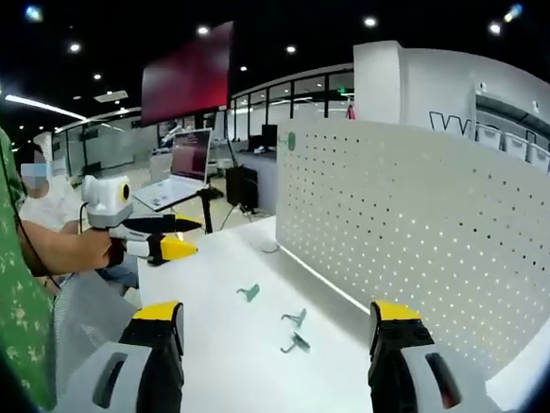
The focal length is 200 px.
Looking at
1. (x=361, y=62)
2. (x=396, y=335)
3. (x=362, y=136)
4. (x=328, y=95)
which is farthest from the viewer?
(x=328, y=95)

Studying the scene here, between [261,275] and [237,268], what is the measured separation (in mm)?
69

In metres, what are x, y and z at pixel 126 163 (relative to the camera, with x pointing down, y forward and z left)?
(-1.315, 4.685, 4.462)

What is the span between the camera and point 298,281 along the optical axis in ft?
1.52

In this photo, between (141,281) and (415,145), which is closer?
(415,145)

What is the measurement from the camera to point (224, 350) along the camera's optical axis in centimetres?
27.9

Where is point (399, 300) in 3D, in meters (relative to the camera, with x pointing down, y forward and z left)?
(0.172, 0.288, -0.231)

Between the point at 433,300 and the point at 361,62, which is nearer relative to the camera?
the point at 433,300

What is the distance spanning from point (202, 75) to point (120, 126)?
19.682 ft

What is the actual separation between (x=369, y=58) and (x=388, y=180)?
2.79m

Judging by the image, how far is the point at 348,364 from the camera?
0.808 ft

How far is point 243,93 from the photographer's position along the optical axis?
542.0 centimetres

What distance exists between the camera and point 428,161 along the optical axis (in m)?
0.22

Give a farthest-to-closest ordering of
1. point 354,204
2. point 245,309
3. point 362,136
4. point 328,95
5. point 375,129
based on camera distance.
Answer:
point 328,95 → point 245,309 → point 354,204 → point 362,136 → point 375,129

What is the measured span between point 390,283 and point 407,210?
14.2 centimetres

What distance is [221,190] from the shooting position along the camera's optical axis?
3.63 m

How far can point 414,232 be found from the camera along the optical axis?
0.840 feet

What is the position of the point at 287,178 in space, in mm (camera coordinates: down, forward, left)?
(-72, 505, -32)

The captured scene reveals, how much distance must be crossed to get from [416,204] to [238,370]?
1.270 ft

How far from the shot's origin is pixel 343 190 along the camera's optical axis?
36.6 cm

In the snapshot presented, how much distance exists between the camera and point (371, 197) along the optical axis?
31.6cm

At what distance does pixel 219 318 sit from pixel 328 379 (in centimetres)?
24.0

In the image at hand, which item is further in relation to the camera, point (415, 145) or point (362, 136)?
point (362, 136)
